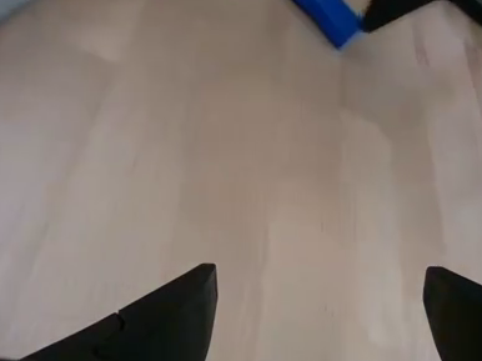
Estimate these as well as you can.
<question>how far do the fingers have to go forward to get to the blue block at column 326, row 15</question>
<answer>approximately 24.6 centimeters</answer>
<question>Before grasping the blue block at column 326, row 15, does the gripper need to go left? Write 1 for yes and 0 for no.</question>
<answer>0</answer>
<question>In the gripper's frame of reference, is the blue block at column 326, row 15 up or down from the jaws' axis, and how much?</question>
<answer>9.2 centimeters up</answer>
